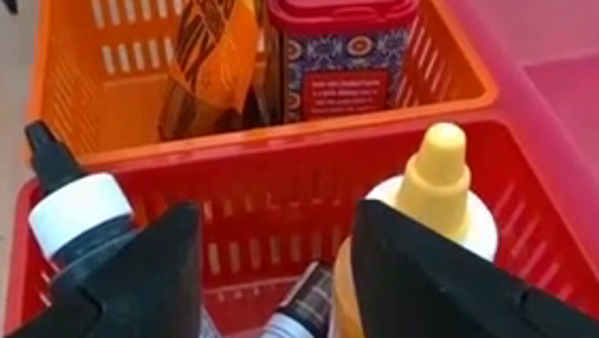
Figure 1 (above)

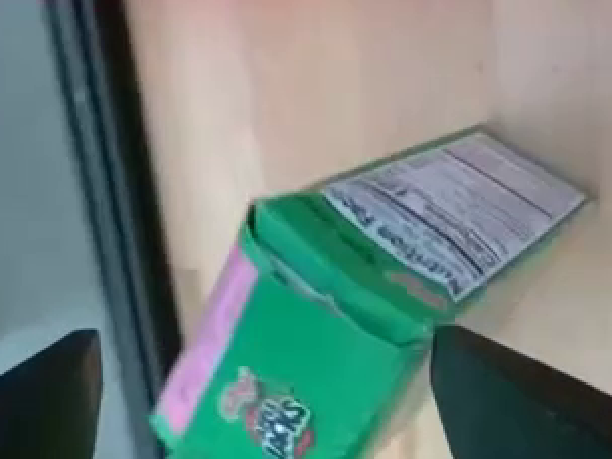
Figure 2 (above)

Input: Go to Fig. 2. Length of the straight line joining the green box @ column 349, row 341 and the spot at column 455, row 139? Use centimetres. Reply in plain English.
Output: That's roughly 9.4 centimetres.
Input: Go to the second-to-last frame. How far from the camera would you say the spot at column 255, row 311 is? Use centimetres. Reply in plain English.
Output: Somewhere near 23.3 centimetres.
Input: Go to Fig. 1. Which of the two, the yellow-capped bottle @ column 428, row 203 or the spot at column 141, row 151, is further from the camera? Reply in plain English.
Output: The farther one is the spot at column 141, row 151.
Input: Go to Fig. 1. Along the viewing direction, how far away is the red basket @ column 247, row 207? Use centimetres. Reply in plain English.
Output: Depth: 21.8 centimetres.
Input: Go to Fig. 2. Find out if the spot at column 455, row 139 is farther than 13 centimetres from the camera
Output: yes
